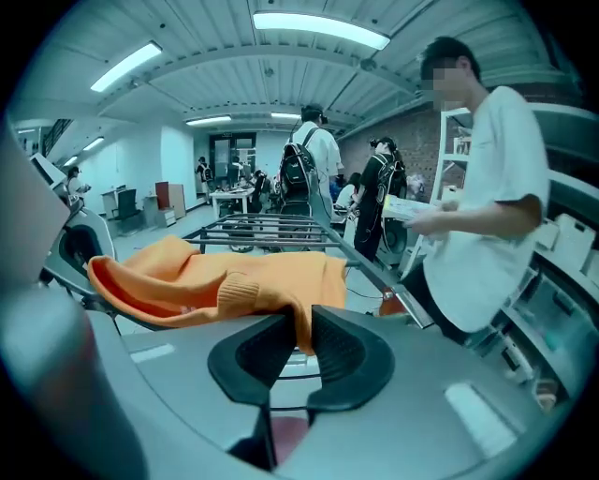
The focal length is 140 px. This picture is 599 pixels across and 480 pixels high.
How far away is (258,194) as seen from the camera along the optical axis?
240.5 cm

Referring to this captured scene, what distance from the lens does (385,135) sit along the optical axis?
226.8cm

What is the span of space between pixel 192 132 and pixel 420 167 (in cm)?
569.9

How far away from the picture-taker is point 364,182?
1.299 metres

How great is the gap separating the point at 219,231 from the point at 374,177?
1.374 metres

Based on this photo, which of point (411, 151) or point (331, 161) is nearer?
point (331, 161)

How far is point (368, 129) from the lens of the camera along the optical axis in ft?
9.200

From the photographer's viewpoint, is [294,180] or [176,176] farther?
[176,176]

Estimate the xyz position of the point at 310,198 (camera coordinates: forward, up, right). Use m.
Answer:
(1.074, 0.301, 0.066)

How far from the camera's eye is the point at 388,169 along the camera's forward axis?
1108 millimetres

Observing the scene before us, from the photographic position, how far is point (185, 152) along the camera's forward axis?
3.020m

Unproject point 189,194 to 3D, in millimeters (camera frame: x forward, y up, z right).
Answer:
(3549, 1295, -3409)

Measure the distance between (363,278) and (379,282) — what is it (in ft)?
5.002

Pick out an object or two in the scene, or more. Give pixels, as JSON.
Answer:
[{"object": "metal drying rack", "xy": [271, 223]}]

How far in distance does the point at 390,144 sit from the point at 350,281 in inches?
59.25

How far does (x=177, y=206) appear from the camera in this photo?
2.849 meters

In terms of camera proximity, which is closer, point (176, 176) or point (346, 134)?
point (176, 176)

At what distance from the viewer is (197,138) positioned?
132.02 inches
